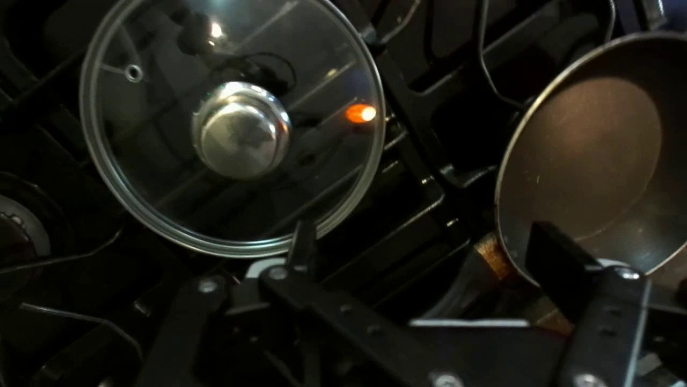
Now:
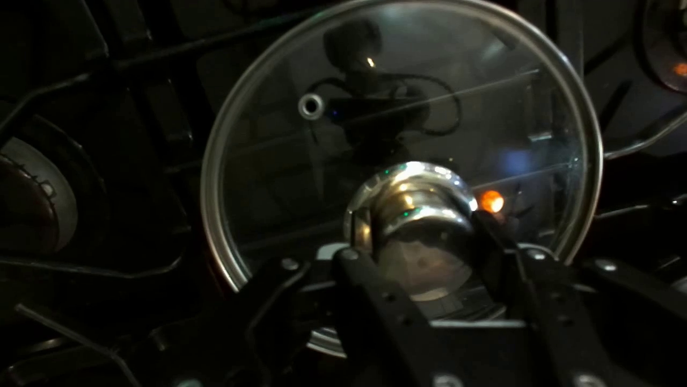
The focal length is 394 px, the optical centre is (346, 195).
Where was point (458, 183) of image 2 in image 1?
[262, 93]
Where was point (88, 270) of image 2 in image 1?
[58, 259]
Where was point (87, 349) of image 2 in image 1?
[93, 333]
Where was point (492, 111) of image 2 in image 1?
[283, 39]
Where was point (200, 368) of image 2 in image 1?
on the gripper
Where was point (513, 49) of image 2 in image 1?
out of view
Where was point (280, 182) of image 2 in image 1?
[163, 145]
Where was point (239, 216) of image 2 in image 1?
[145, 181]
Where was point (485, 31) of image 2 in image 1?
out of view
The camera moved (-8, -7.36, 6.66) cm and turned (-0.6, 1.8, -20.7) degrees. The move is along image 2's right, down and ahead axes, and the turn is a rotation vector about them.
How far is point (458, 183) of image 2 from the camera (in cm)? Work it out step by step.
Same point in image 1: (262, 93)
Lens distortion: small
With the camera's turn undone = (262, 93) rotated by (0.6, -1.8, 20.7) degrees = (292, 63)
Shift in x = 292 - 458 = -166 px
Pixels from centre = 292 - 346 = -54 px
Depth = (focal length * move right - pixels from centre * move ahead) / shift = (394 * (-8) - (-54) * 6.66) / (-166) = (-3152 - (-359.64)) / (-166) = -2792.36 / (-166) = 16.8 cm
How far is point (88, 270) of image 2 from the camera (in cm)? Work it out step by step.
Same point in image 1: (58, 259)
Lens distortion: small
With the camera's turn undone = (58, 259) rotated by (0.6, -1.8, 20.7) degrees = (35, 146)
Shift in y = 146 - 270 = -124 px
Pixels from centre = 146 - 195 = -49 px
Depth = (focal length * move down - pixels from centre * move ahead) / shift = (394 * (-7.36) - (-49) * 6.66) / (-124) = (-2899.84 - (-326.34)) / (-124) = -2573.5 / (-124) = 20.8 cm
